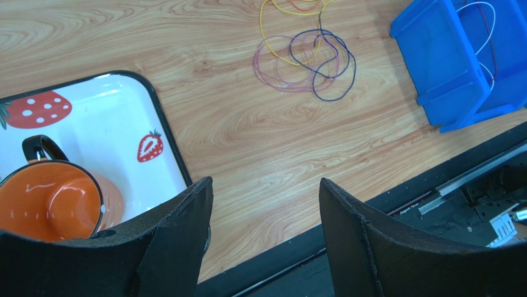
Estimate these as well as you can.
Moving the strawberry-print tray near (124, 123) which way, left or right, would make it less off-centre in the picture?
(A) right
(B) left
(A) right
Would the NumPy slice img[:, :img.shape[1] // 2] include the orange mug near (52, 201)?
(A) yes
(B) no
(A) yes
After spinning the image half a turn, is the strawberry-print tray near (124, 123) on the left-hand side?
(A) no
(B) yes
(A) no
